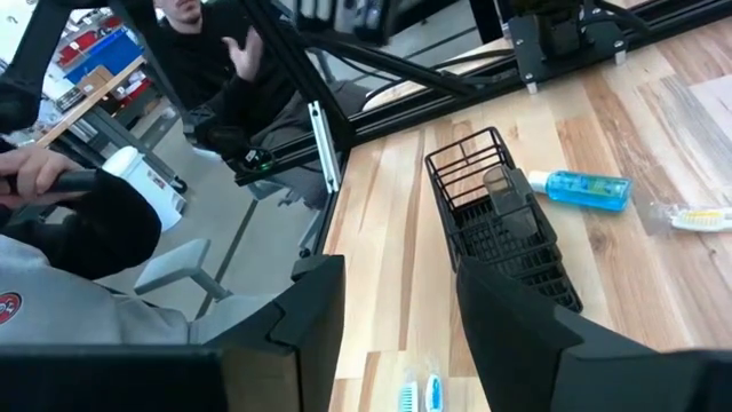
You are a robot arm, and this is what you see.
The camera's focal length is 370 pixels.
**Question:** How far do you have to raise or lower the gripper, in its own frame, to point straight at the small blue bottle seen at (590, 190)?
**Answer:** down by 52 mm

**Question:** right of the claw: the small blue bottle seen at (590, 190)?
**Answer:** yes

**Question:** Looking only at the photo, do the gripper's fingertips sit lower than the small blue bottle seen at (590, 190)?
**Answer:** yes

